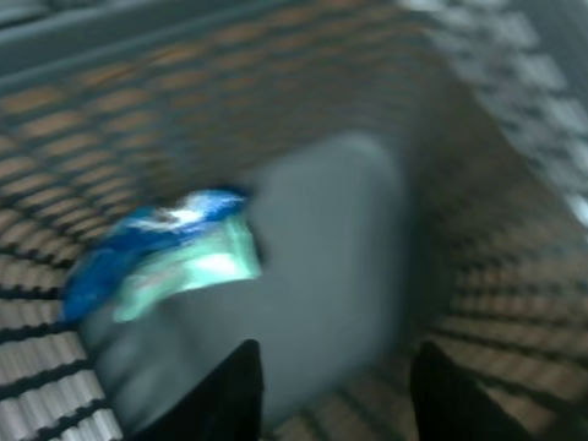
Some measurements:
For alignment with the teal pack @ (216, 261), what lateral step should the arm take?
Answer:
107 millimeters left
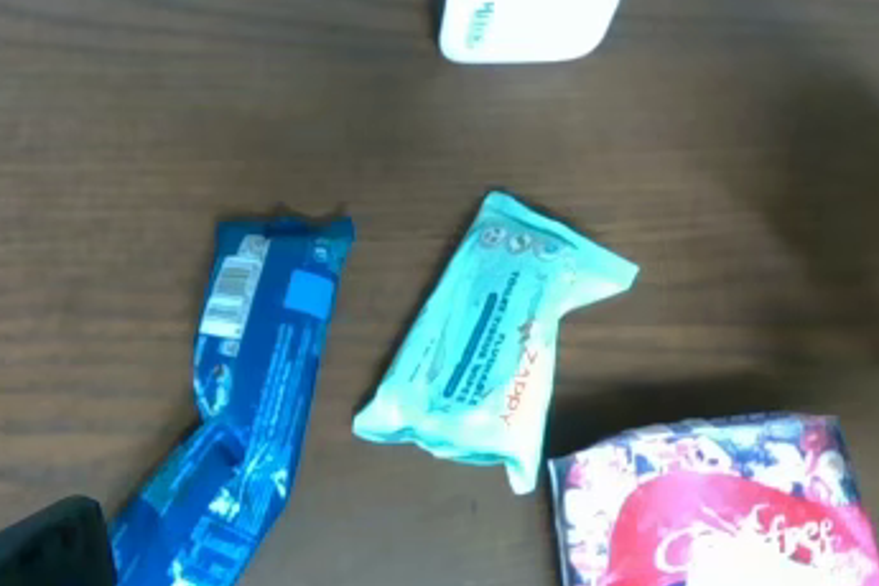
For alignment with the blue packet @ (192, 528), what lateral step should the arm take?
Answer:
114 millimeters left
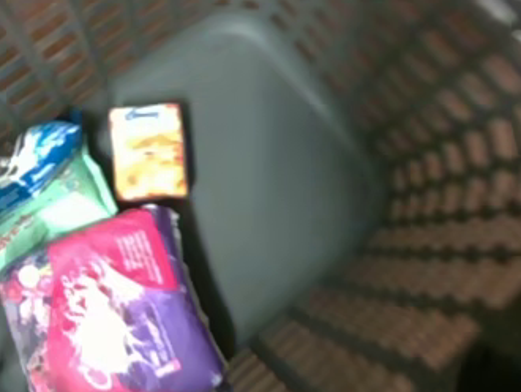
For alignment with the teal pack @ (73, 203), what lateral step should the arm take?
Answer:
101 millimeters left
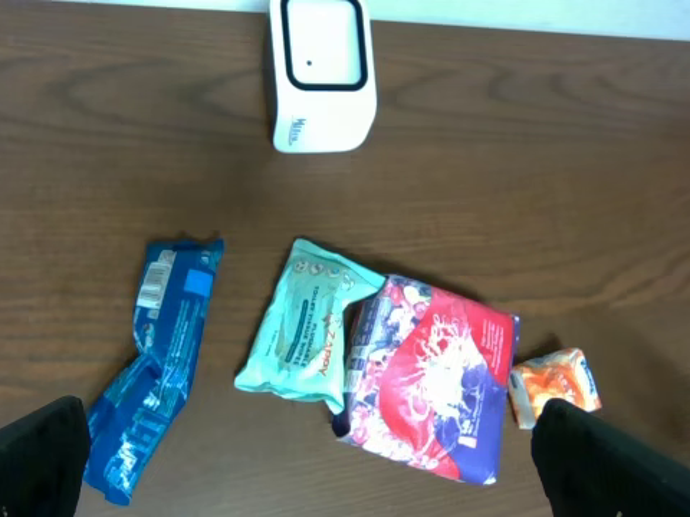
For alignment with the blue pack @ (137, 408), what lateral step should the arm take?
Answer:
111 millimeters left
